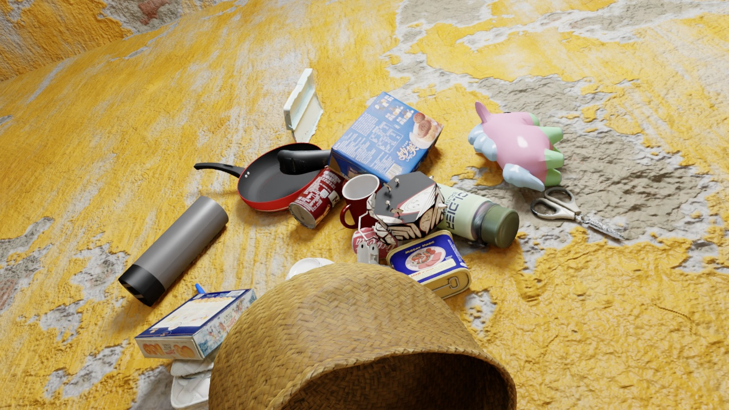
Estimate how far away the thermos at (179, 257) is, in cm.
107.3
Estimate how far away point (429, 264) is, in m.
0.813
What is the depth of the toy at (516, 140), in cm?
96.7
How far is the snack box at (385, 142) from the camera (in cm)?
107.1
